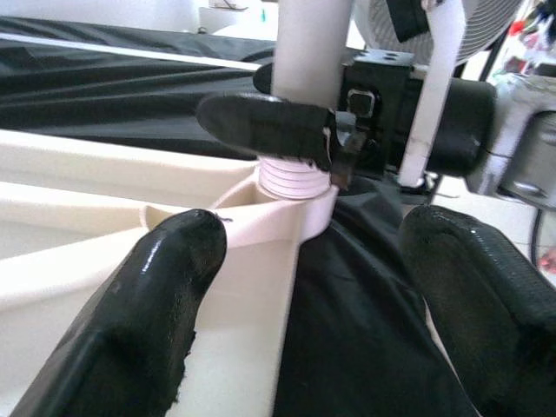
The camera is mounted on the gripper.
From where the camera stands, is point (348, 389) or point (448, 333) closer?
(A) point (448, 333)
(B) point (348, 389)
A
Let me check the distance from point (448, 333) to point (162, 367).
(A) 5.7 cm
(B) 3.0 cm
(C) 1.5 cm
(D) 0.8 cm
A
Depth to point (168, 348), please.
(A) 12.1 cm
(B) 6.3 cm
B
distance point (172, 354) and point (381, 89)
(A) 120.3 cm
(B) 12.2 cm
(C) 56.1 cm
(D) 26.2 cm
B
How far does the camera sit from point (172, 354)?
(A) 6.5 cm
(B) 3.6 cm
A
